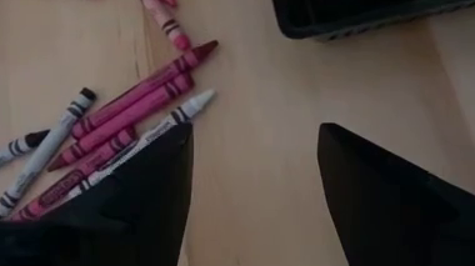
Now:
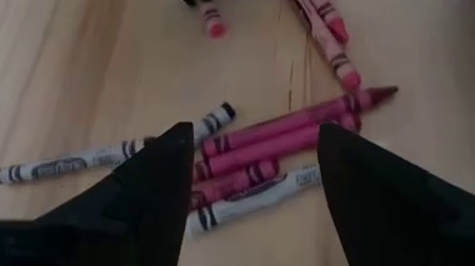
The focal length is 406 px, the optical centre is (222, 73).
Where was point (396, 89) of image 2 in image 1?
[216, 43]
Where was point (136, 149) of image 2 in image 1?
[22, 148]
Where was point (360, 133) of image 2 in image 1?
[193, 89]
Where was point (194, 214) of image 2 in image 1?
[76, 187]
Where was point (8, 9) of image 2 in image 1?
out of view
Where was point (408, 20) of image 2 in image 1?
out of view
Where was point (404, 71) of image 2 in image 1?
[224, 23]
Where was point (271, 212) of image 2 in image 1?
hidden
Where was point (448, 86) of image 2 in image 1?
[258, 28]
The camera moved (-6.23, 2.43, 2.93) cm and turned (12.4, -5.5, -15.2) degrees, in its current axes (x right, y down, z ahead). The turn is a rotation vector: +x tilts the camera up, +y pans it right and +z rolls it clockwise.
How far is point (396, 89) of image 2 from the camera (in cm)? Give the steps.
Same point in image 1: (216, 43)
Lens distortion: small
With the camera's turn undone = (216, 43) rotated by (-12.4, 5.5, 15.2) degrees = (251, 135)
Disparity in x = 251 - 396 = -145 px
Pixels from centre = 251 - 222 = 29 px
Depth = (focal length * move right - pixels from centre * move ahead) / disparity = (406 * (-6.23) - 29 * 2.93) / (-145) = (-2529.38 - 84.97) / (-145) = -2614.35 / (-145) = 18.0 cm
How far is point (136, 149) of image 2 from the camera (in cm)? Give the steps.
Same point in image 1: (22, 148)
Lens distortion: small
With the camera's turn undone = (22, 148) rotated by (-12.4, 5.5, 15.2) degrees = (35, 185)
Disparity in x = 35 - 136 = -101 px
Pixels from centre = 35 - 222 = -187 px
Depth = (focal length * move right - pixels from centre * move ahead) / disparity = (406 * (-6.23) - (-187) * 2.93) / (-101) = (-2529.38 - (-547.91)) / (-101) = -1981.47 / (-101) = 19.6 cm
